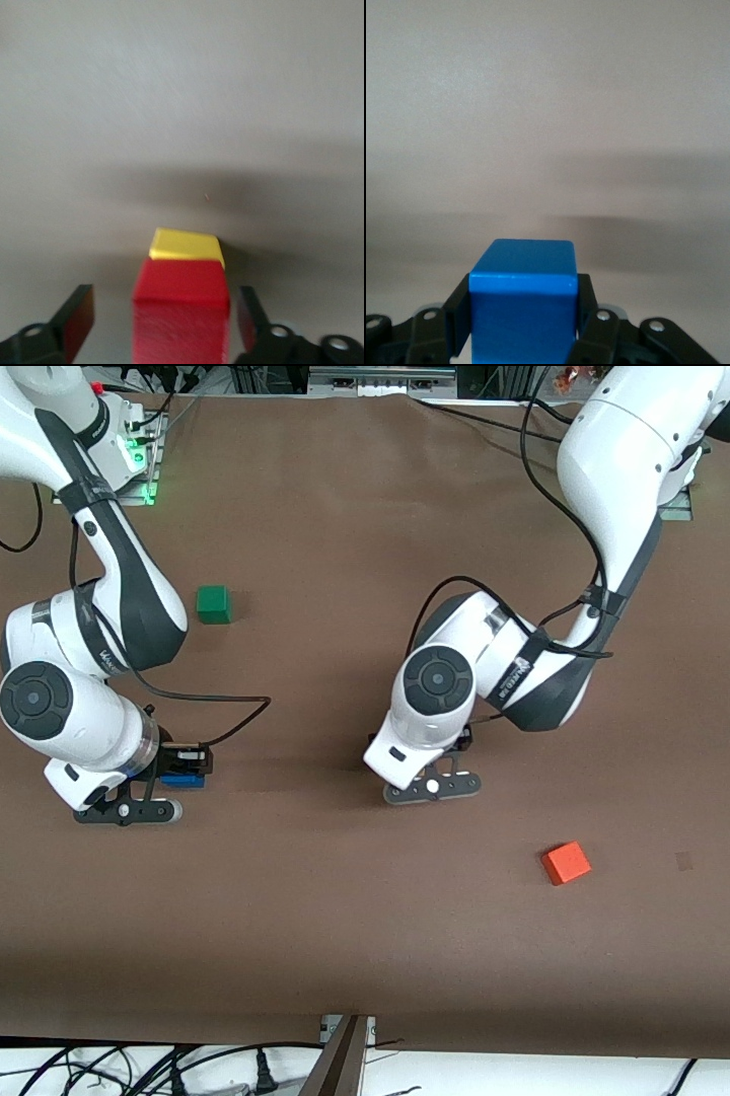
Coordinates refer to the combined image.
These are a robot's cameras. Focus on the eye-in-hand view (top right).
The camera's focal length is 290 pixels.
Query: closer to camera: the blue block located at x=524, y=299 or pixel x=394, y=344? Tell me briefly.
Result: Pixel x=394, y=344, it seems.
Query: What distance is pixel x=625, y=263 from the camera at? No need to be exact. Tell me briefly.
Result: 292 mm or so.
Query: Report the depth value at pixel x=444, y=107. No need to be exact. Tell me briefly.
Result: 276 mm.
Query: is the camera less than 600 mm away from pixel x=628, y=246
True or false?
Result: true
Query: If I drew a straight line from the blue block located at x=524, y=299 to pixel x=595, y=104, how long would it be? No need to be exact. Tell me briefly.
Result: Roughly 188 mm in a straight line.
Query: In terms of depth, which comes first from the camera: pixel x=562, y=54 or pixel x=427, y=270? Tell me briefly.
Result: Pixel x=562, y=54 is the nearer one.
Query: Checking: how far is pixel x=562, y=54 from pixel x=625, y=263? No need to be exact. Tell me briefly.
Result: Around 207 mm.
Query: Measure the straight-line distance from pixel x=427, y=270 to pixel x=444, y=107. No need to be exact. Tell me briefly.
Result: Looks like 172 mm.
